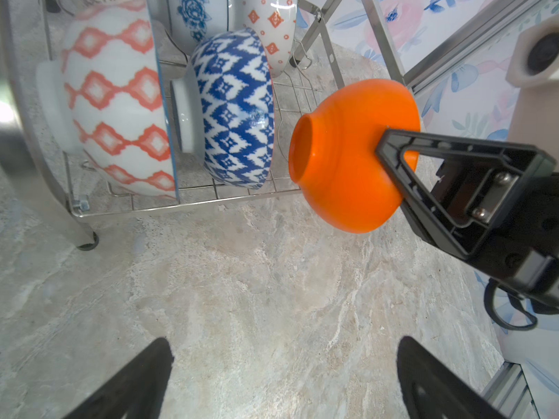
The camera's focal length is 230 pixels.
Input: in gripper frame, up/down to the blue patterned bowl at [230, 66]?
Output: up by 0.099 m
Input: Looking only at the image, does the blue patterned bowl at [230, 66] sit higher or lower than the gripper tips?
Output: higher
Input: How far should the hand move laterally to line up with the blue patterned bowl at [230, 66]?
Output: left by 0.034 m
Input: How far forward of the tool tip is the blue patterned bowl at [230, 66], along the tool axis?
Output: 0.106 m
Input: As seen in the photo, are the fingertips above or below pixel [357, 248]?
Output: below
